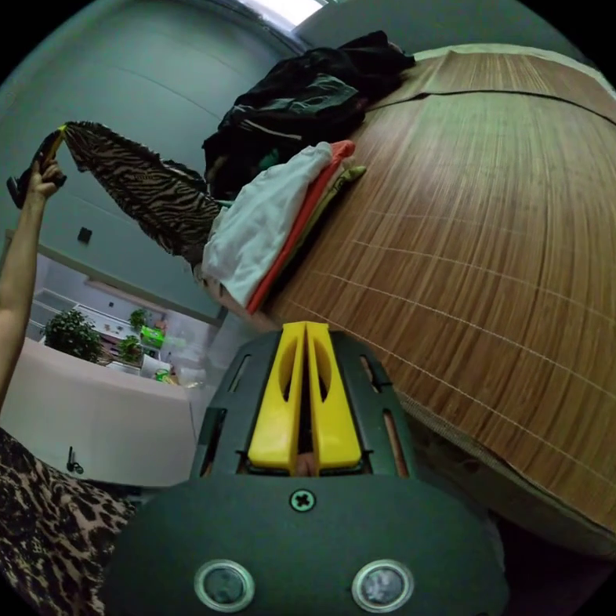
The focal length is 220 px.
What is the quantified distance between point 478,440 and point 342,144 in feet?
2.230

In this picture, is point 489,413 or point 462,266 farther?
point 462,266

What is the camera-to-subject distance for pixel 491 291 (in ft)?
0.758

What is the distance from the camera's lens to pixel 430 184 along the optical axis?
370 millimetres

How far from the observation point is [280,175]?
1.846 ft

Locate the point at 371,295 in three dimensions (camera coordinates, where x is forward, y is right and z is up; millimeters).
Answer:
(364, 106, 23)

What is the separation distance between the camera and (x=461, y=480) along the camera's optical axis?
0.559 feet

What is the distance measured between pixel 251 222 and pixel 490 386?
60.1cm

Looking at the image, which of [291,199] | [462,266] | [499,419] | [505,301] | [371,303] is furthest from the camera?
[291,199]

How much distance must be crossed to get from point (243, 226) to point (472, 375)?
23.58 inches

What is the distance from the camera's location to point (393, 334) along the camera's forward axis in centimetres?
30.5

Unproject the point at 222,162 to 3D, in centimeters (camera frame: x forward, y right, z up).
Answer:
(92.9, -42.0, 73.3)

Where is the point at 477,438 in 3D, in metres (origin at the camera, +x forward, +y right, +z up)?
(0.172, 0.191, -0.138)

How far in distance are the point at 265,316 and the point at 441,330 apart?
399 mm

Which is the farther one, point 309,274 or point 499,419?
point 309,274

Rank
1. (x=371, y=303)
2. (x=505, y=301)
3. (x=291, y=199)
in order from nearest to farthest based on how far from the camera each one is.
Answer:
(x=505, y=301) → (x=371, y=303) → (x=291, y=199)

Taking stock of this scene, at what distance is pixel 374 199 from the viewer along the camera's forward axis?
1.513 ft

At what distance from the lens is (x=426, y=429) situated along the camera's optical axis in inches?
8.65

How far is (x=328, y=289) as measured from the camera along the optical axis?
0.436 meters

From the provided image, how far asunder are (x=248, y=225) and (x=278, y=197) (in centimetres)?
11.2

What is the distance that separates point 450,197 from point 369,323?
0.918 ft

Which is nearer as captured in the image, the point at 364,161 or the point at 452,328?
the point at 452,328

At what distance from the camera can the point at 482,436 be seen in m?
0.169
